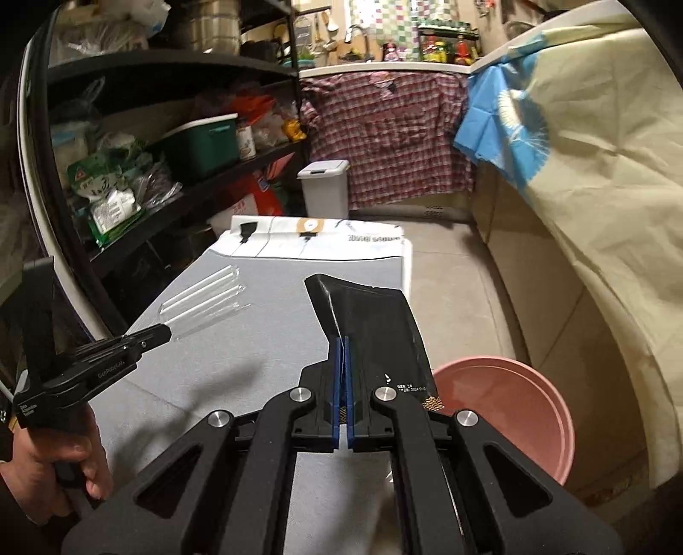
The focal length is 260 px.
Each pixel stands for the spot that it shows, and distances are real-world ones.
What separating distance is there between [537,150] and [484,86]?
44.4 cm

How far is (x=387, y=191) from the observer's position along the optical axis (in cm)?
122.8

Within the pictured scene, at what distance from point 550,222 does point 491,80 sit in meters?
0.58

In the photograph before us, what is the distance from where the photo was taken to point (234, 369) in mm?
304

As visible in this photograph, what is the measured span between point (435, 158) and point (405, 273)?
892mm

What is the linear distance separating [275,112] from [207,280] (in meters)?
1.15

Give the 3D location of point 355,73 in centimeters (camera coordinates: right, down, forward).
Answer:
(6.3, -93.2, 91.3)

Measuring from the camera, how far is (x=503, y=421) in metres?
0.33

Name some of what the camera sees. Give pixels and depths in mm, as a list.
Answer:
- straw pack (200, 299): 237 mm
- flat black wrapper (376, 325): 143 mm
- white lidded bin (324, 188): 1077 mm
- pink basin (503, 405): 324 mm

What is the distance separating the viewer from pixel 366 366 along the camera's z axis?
9.8 cm

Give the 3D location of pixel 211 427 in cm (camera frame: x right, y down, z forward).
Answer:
(-3.7, 4.2, 6.0)

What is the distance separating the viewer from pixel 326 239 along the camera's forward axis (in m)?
0.54

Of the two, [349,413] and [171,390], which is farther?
[171,390]

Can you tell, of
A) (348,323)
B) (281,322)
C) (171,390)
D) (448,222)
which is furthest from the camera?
(448,222)

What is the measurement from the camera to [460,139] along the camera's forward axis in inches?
30.02

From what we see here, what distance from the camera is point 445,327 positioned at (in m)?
0.73

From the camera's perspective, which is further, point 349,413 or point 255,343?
point 255,343

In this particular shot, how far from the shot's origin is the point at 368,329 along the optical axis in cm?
14.0
